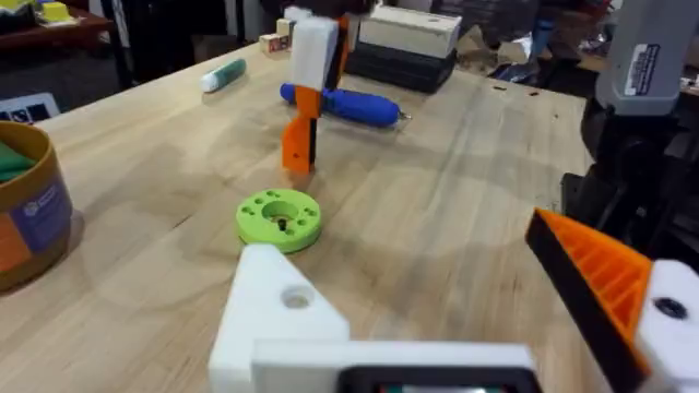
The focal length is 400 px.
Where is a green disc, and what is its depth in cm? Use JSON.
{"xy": [277, 214], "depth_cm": 43.3}
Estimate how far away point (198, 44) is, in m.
2.35
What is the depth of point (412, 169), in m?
0.55
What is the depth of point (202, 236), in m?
0.40
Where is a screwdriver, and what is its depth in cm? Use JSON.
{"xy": [365, 108], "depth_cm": 62.6}
